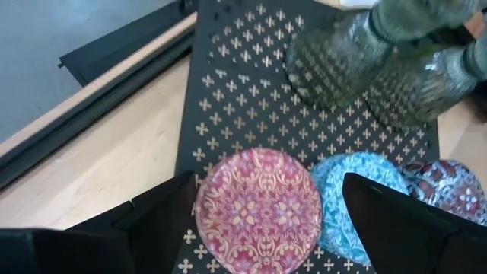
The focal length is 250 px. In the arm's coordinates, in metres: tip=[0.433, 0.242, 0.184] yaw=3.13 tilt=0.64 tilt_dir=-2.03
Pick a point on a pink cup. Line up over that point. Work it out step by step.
Pink cup: at (259, 209)
Where the gripper would land: (261, 183)
Gap right in the image: about -0.002 m
Gap up in the image: about -0.012 m
Image right, in the arm's axes = (cos(yaw), sin(yaw)) = (cos(3.13), sin(3.13)) = (-1.000, 0.012)
Image up, in the arm's axes = (-sin(yaw), cos(yaw)) = (-0.012, -1.000)
Move = gap right * image right + gap up * image up = -0.002 * (-1.000, 0.012) + (-0.012) * (-0.012, -1.000) = (0.002, 0.012) m
Goal = tip + move = (0.433, 0.242) + (0.002, 0.012) = (0.435, 0.254) m
Distance to move = sqrt(0.002^2 + 0.012^2) = 0.012 m
Lined up to begin with (within 0.02 m)? 0.012 < 0.02, so yes
